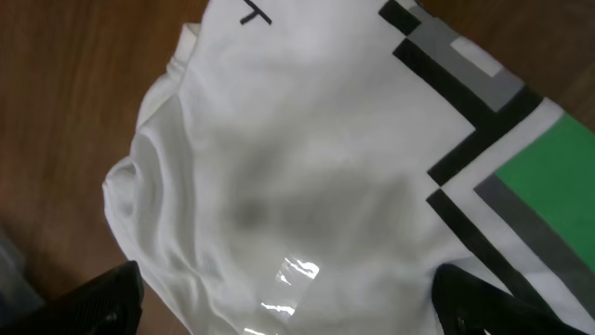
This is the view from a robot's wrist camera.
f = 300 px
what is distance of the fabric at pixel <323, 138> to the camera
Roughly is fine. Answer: 123 mm
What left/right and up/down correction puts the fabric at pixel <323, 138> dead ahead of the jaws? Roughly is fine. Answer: 11 mm to the right, 30 mm up
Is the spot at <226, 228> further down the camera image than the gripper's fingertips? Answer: no
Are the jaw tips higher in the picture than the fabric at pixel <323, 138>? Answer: no
